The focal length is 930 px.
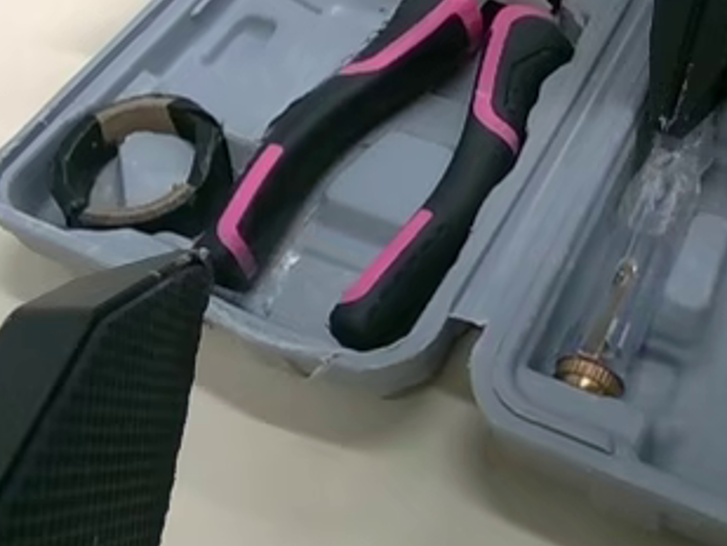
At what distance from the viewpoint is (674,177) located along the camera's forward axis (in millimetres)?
184

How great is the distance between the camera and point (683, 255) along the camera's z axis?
18.2 centimetres

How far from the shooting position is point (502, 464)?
17.6cm

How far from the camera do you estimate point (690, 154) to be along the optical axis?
0.19 metres

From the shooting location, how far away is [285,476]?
0.18 meters

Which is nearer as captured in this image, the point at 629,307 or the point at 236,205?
the point at 629,307

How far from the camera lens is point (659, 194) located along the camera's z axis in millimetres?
181

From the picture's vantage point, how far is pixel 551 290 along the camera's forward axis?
173 mm

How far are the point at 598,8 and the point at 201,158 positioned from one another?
0.10m

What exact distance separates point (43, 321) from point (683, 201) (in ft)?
0.45

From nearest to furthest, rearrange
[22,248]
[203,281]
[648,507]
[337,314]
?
[203,281] → [648,507] → [337,314] → [22,248]

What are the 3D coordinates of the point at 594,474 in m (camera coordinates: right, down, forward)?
(0.038, 0.033, 0.152)

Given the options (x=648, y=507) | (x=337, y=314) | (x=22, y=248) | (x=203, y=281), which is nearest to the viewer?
(x=203, y=281)

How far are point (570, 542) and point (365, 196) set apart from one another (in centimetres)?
8.7

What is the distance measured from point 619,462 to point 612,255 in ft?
0.15

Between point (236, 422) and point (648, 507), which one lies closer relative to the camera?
point (648, 507)

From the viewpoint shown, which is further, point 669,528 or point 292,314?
point 292,314

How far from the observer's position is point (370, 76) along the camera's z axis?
219mm

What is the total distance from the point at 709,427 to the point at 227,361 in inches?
3.89

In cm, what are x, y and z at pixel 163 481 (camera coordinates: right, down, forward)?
(-1.9, 2.0, 9.2)

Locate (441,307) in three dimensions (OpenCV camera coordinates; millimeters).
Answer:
(15, 6, 177)

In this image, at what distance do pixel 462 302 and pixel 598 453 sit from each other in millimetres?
40

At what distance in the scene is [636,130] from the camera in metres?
0.19
